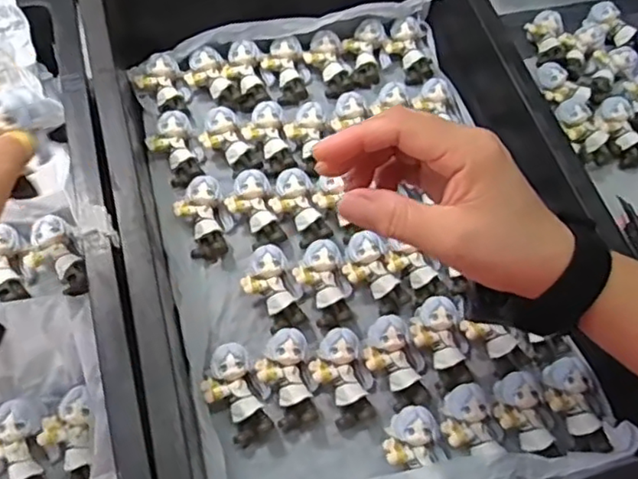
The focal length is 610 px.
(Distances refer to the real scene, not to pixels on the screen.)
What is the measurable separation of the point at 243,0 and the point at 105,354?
354mm

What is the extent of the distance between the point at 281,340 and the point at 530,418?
172 millimetres

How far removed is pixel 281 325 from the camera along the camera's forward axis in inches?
16.98

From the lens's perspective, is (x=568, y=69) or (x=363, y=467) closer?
(x=363, y=467)

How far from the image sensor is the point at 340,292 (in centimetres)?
43.6

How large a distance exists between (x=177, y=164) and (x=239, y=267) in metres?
0.097

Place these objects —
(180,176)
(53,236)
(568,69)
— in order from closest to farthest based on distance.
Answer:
(53,236), (180,176), (568,69)

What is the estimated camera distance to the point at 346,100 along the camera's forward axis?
0.513m

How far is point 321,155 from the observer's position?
296 millimetres

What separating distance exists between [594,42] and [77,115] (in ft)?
1.483

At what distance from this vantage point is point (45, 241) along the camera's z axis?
432mm

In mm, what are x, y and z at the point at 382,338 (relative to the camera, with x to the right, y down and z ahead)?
(44, 68, 419)

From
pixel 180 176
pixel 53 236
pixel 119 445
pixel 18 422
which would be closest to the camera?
pixel 119 445

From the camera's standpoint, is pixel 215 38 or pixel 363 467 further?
pixel 215 38

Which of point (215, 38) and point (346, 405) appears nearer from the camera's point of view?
point (346, 405)

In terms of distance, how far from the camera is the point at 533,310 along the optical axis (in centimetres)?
32.4

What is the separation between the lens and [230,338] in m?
0.432

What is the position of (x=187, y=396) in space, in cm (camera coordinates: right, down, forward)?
(-8.5, 10.1, 39.3)

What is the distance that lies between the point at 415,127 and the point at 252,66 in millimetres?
278

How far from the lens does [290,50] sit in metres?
0.536

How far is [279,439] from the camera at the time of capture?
0.404 metres

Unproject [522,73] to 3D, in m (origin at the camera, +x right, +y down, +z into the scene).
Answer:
(0.153, -0.125, 0.454)

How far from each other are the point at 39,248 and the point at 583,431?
393 mm
